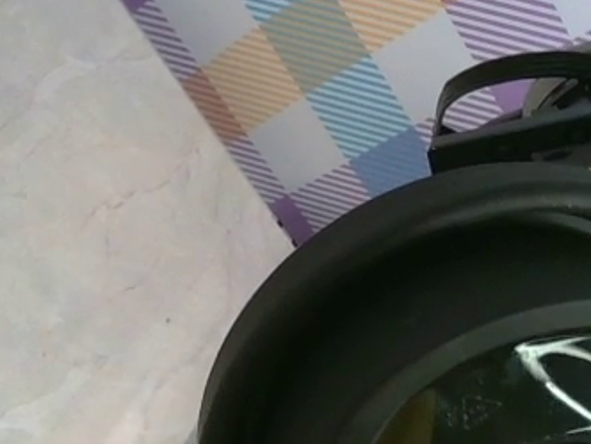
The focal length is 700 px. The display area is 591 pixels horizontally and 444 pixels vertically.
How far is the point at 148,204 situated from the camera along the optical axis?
24.87 inches

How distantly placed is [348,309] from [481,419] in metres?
0.021

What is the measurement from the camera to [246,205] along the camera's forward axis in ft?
2.453

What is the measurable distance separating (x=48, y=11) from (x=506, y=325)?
2.079ft

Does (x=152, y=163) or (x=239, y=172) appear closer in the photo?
(x=152, y=163)

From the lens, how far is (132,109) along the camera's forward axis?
66.7 centimetres

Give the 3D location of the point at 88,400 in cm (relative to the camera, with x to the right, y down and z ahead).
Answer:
(-14.9, 12.8, 49.4)

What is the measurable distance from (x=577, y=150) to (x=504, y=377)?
0.071 meters

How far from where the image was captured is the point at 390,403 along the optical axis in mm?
77

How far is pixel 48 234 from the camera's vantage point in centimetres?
53.1

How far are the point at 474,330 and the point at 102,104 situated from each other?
0.603 m

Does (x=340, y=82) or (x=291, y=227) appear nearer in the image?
(x=340, y=82)

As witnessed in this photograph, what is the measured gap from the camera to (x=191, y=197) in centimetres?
68.2

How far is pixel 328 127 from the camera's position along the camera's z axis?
2.611 feet

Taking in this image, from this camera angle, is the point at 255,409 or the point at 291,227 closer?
the point at 255,409

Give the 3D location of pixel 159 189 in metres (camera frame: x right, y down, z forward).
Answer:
(-0.124, -0.028, 0.650)

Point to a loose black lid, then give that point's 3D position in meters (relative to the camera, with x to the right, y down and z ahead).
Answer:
(556,400), at (0.031, 0.021, 0.082)

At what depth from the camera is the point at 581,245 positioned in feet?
0.290
